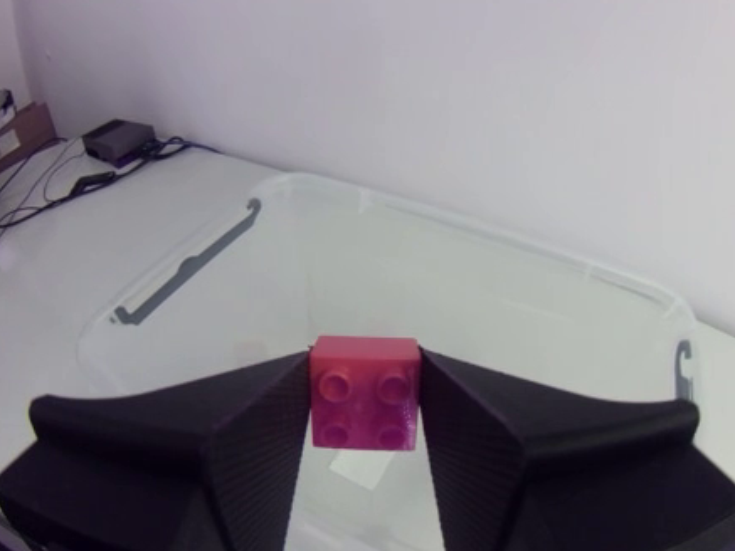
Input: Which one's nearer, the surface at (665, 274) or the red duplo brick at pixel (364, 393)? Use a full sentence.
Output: Looking at the surface at (665, 274) and the red duplo brick at pixel (364, 393), the camera sits closer to the red duplo brick at pixel (364, 393).
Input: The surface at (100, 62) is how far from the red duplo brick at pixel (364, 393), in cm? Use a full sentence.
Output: The vector from the red duplo brick at pixel (364, 393) to the surface at (100, 62) has a length of 115.9 cm.
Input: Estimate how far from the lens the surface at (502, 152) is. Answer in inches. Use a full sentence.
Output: The camera sees the surface at (502, 152) at a depth of 16.0 in.
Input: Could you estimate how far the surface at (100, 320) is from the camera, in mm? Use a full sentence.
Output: The z-distance from the camera to the surface at (100, 320) is 156 mm.
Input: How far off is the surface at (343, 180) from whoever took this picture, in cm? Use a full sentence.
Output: The distance between the lens and the surface at (343, 180) is 57.9 cm.
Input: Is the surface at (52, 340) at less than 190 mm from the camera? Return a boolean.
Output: False
